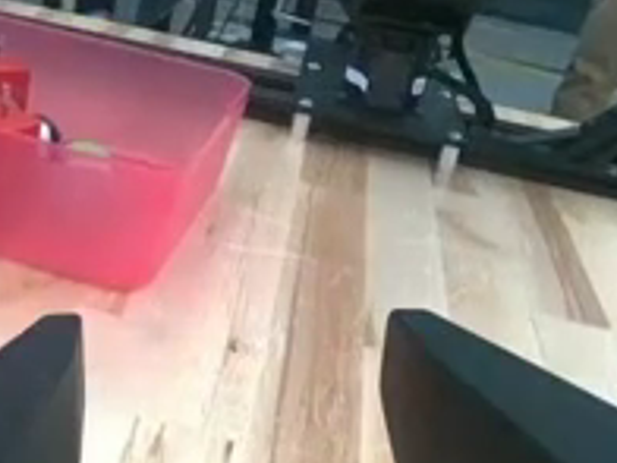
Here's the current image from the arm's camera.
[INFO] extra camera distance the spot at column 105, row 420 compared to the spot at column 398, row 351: 292mm
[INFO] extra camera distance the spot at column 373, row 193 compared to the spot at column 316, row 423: 252mm
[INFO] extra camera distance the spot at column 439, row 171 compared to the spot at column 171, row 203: 278mm
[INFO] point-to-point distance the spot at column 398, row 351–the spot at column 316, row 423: 333mm
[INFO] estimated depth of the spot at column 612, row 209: 760mm
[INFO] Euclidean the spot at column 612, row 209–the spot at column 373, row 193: 187mm
